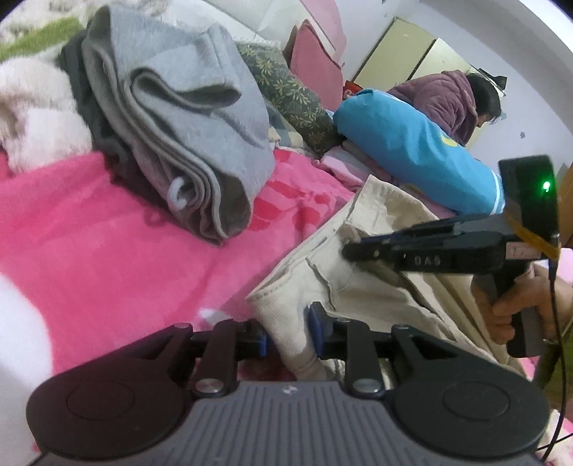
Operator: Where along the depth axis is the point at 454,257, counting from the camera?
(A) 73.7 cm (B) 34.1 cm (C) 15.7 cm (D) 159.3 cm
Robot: (C) 15.7 cm
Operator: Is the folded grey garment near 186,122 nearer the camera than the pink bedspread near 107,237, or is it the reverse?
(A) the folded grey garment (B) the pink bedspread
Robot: (B) the pink bedspread
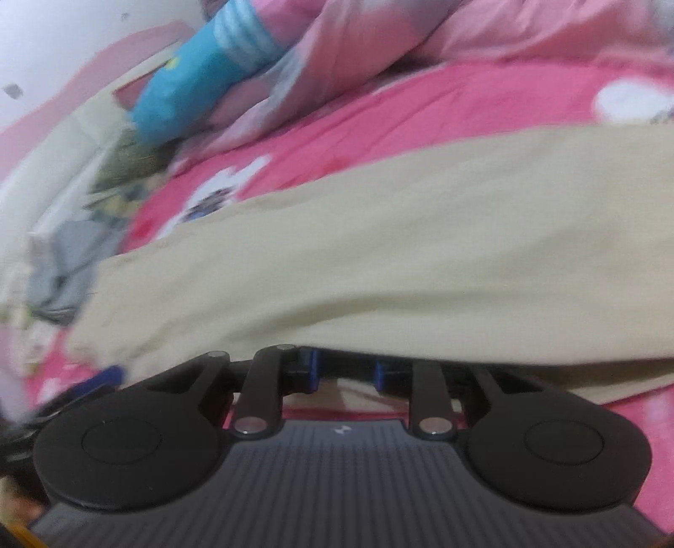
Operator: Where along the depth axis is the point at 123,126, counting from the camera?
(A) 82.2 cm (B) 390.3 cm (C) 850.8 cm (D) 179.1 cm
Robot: (A) 82.2 cm
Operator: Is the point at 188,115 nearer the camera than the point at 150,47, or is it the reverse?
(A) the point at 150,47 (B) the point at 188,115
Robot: (B) the point at 188,115
